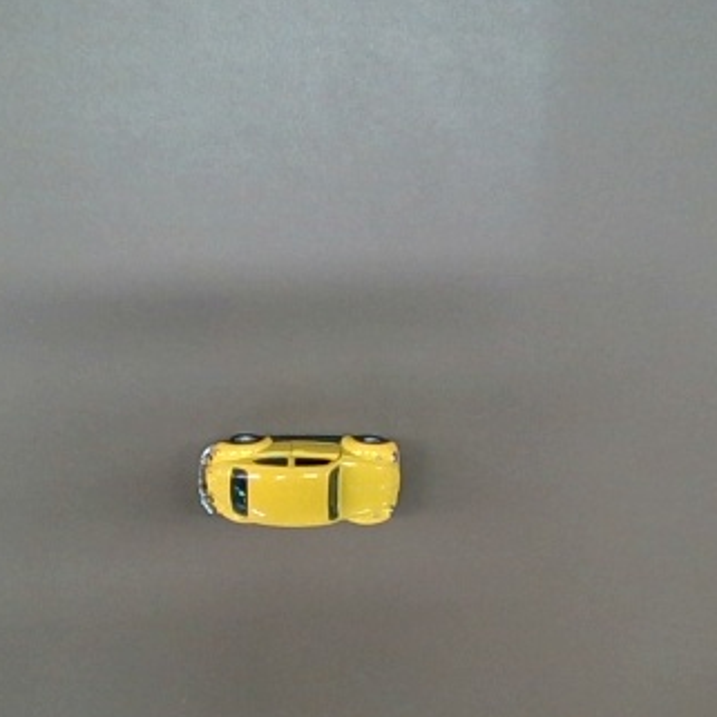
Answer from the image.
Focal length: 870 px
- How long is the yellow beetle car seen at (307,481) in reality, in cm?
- 10.6 centimeters
